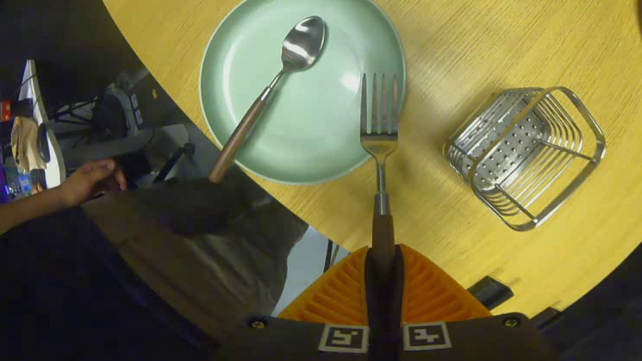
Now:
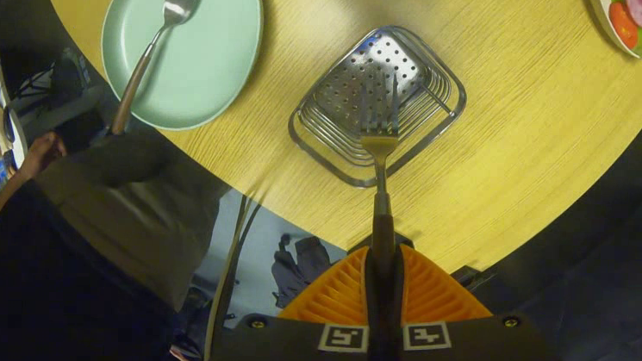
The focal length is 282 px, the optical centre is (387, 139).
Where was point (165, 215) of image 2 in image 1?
[240, 268]
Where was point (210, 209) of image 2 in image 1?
[282, 268]
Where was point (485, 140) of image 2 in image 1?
[584, 188]
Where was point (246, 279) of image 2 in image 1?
hidden
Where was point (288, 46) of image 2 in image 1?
[420, 104]
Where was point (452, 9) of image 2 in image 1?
[559, 70]
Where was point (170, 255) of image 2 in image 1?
[244, 309]
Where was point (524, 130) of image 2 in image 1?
[613, 175]
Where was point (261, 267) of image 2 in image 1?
hidden
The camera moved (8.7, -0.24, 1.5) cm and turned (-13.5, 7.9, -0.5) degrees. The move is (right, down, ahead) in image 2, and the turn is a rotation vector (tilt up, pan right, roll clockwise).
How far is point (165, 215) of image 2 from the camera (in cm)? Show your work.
Match in image 1: (240, 268)
Lens distortion: too large to triangulate
Depth: about 34.1 cm
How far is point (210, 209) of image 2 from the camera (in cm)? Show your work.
Match in image 1: (282, 268)
Lens distortion: too large to triangulate
Depth: about 46.5 cm
